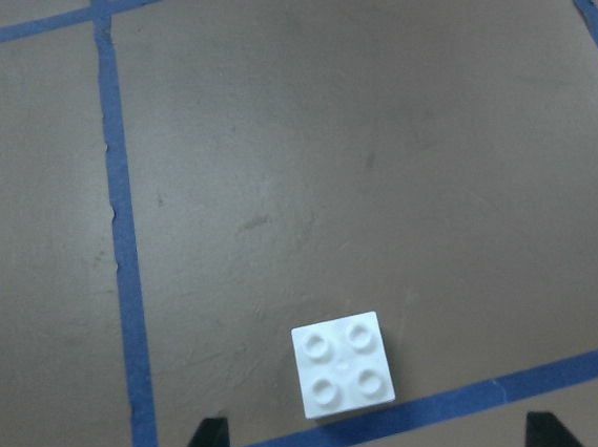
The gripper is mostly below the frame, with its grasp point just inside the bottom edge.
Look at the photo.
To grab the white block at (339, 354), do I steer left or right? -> Should be left.
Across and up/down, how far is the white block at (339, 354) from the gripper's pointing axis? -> You'd move 1.1 cm left and 2.1 cm up.
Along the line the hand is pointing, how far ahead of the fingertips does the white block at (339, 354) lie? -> Looks like 1.3 cm.
